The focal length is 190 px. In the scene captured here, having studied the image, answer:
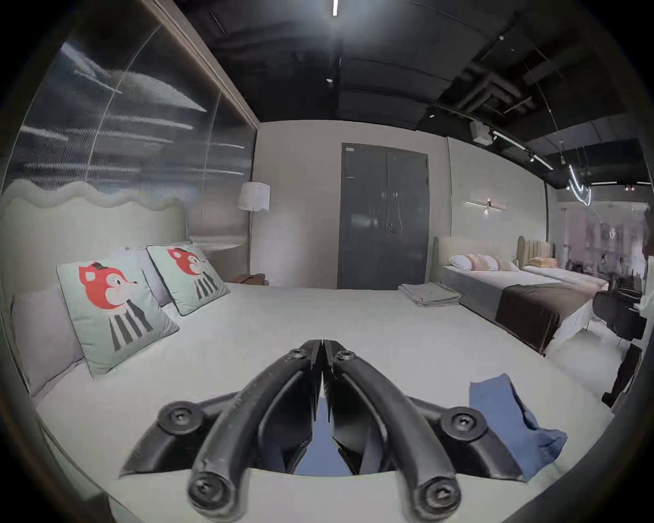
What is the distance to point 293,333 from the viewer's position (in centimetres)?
68.8

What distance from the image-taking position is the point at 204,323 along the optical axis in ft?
2.214

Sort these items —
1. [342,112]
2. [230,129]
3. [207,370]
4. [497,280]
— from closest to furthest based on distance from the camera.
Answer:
[207,370], [497,280], [230,129], [342,112]

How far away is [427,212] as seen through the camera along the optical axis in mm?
2774

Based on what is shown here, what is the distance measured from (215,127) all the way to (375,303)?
2281 mm

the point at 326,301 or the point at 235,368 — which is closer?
the point at 235,368

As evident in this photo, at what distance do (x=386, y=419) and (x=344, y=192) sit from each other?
9.532 ft

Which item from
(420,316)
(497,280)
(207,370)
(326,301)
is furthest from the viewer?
(497,280)

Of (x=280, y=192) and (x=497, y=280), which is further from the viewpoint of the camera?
(x=280, y=192)

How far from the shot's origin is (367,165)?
2685 mm

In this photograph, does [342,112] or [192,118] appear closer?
[192,118]

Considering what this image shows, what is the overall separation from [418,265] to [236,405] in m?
3.207

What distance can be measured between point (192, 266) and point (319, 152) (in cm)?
253.1

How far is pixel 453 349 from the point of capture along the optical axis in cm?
54.9

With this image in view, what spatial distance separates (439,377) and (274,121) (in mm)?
3602

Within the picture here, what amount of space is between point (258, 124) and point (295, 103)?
730 mm

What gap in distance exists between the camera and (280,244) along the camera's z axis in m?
2.824

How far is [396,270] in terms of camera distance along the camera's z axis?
2.902 m

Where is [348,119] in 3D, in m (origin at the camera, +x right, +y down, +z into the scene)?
(0.332, -2.288, 2.569)

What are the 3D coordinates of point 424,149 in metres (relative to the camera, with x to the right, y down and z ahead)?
(1.622, -1.861, 2.632)

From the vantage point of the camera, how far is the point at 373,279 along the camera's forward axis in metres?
2.916

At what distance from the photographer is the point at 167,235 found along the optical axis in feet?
3.414

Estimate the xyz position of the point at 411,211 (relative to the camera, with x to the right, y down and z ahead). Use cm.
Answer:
(130.4, -77.1, 277.6)
